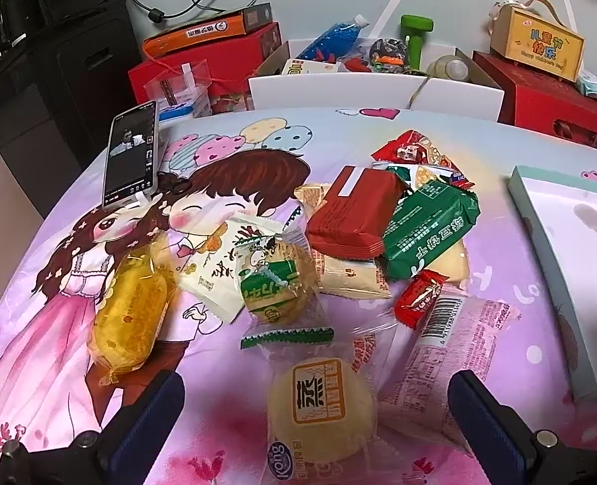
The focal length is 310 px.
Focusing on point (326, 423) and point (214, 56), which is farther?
point (214, 56)

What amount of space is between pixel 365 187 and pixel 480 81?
0.487m

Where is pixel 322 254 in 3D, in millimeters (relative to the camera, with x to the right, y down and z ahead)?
(16, 8, 204)

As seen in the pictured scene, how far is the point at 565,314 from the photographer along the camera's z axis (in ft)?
0.516

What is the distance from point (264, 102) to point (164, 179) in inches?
8.80

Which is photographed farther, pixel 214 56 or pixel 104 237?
pixel 214 56

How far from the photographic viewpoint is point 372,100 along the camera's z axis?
438mm

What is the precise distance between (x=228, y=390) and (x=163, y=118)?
501 mm

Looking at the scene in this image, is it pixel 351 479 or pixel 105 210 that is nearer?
pixel 351 479

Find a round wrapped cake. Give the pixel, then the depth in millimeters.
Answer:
[322,408], 124 millimeters

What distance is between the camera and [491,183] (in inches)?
11.03

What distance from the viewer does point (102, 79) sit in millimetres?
509

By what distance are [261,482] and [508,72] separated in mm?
698

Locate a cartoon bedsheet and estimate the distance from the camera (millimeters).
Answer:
(61,300), 246 millimeters

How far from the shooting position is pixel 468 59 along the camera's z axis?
1.674 feet

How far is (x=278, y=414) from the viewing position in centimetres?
13.1

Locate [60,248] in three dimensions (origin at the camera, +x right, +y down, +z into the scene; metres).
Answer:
(-0.284, -0.004, 0.294)

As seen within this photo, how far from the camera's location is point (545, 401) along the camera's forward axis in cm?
13.5

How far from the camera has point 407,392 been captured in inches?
5.59
